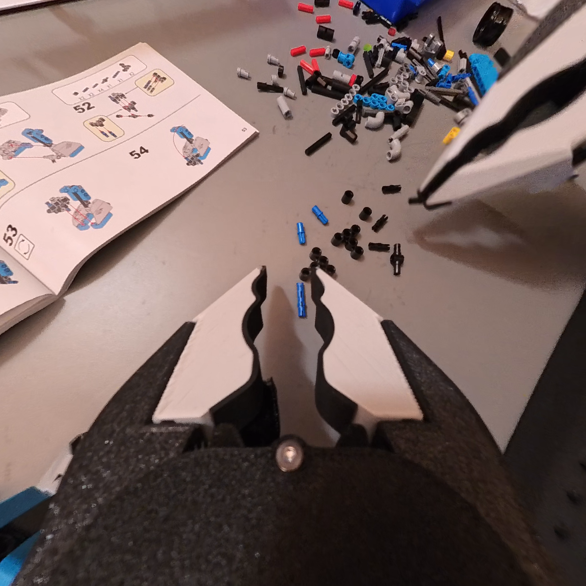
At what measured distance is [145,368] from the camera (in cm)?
7.5

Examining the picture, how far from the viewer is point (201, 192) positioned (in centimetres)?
18.5

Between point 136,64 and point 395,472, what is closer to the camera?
point 395,472

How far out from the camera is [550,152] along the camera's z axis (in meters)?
0.12

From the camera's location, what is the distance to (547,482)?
14.9 centimetres

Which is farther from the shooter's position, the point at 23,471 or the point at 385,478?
the point at 23,471

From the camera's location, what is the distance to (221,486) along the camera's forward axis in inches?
1.84

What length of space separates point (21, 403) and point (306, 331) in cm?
16.2

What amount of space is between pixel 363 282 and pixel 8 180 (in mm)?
234

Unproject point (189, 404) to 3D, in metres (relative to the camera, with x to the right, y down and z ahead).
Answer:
(-0.027, 0.029, 0.065)

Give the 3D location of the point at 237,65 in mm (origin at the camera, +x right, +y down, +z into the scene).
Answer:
(-49, -203, 224)

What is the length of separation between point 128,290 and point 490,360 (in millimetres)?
257

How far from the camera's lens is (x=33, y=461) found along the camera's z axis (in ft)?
0.42

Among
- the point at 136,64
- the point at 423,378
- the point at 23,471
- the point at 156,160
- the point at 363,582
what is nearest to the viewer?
the point at 363,582

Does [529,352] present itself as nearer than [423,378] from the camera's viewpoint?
No

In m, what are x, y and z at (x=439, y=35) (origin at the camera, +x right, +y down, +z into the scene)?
(0.165, -0.289, 0.282)

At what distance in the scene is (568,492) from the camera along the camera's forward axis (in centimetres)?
14.7

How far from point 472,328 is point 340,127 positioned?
201mm

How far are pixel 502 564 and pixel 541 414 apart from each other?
0.634 feet

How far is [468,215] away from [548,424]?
16.5 cm

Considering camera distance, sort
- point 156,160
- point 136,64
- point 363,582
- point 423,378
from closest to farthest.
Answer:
point 363,582, point 423,378, point 156,160, point 136,64

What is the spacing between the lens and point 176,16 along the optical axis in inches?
8.95

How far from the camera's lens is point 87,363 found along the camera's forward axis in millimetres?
144
